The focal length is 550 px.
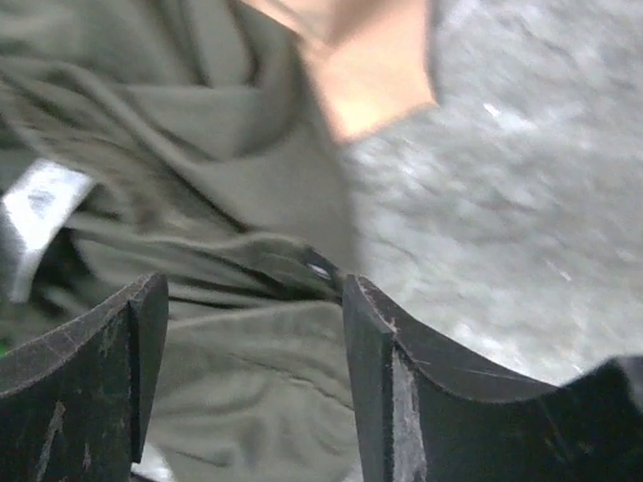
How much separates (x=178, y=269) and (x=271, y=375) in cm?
7.4

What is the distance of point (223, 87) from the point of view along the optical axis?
268 mm

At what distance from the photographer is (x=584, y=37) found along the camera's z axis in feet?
0.997

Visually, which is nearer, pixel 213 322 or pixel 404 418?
pixel 404 418

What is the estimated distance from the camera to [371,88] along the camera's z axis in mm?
302

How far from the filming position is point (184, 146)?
261 mm

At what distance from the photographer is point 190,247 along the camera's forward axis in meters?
0.253

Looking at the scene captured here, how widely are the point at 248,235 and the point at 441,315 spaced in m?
0.111

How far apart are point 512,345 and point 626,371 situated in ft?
0.883

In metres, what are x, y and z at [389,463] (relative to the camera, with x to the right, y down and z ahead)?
(0.011, 0.035, 0.089)

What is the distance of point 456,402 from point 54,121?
27.0 centimetres

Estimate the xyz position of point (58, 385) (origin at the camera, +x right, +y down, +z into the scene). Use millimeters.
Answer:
(-37, 20, 74)

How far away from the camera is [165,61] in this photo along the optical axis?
0.889ft

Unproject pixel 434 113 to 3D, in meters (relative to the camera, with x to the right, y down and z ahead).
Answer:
(0.062, -0.071, 0.306)

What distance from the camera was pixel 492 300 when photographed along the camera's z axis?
0.961ft

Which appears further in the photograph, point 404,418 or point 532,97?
point 532,97

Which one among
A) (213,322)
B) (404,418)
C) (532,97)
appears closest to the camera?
(404,418)

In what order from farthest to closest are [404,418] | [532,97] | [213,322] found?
[532,97] > [213,322] > [404,418]

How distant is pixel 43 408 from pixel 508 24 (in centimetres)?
31.2

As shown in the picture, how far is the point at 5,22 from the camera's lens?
30.2 cm

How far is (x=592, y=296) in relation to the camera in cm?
28.9

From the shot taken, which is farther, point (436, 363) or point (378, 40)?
point (378, 40)

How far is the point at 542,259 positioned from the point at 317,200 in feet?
0.396
